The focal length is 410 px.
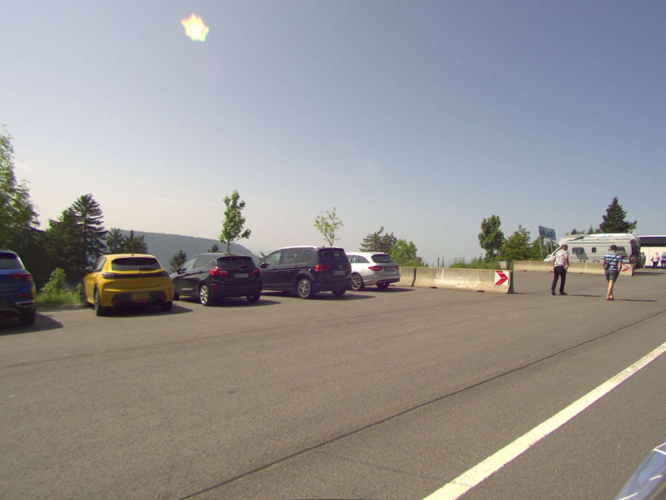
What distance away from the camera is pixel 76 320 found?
29.6 ft

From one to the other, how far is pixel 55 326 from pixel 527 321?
31.8 ft

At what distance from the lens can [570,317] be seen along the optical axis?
30.3ft

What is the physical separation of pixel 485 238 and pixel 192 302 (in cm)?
2975

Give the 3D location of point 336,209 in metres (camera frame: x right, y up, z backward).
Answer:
(0.19, 2.25, -23.80)

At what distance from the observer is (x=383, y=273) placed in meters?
15.3

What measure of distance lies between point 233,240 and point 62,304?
7.36 metres

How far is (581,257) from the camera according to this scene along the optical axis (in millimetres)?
32224

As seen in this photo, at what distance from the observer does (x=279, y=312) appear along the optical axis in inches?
390

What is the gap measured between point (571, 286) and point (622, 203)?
72.0 metres

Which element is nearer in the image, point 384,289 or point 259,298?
point 259,298

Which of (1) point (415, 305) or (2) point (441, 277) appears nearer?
(1) point (415, 305)

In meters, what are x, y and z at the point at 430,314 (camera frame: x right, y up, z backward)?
(2.23, -1.41, -9.46)

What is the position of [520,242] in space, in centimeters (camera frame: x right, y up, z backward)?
(2150, 84, -4713)

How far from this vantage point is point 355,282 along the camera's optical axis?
15.7m

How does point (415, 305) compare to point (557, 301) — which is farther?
point (557, 301)

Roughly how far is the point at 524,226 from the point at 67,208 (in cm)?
7671

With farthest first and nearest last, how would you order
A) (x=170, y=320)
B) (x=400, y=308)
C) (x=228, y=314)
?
(x=400, y=308)
(x=228, y=314)
(x=170, y=320)

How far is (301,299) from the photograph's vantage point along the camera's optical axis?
12.9m

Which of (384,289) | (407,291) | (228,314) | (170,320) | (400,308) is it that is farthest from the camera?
(384,289)

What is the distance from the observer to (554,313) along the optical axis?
32.5ft

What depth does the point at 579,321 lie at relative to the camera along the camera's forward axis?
28.8 feet

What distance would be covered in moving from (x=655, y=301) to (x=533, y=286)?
506 centimetres
